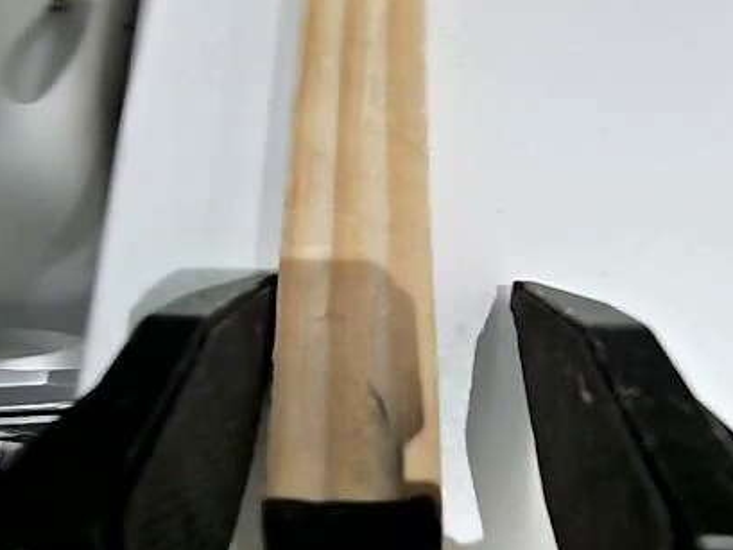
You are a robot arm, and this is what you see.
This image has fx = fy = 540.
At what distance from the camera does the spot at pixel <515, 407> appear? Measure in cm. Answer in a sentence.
The spot at pixel <515, 407> is at a depth of 10.0cm.
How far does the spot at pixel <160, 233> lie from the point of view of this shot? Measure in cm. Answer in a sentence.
By my estimate, the spot at pixel <160, 233> is 11.3cm from the camera.
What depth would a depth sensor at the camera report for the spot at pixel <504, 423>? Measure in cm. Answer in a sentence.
The depth of the spot at pixel <504, 423> is 10.0cm.
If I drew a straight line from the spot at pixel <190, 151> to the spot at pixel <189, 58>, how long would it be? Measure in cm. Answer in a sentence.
As the crow flies, the spot at pixel <190, 151> to the spot at pixel <189, 58> is 2.3cm.
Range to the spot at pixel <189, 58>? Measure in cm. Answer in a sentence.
The spot at pixel <189, 58> is at a depth of 12.2cm.
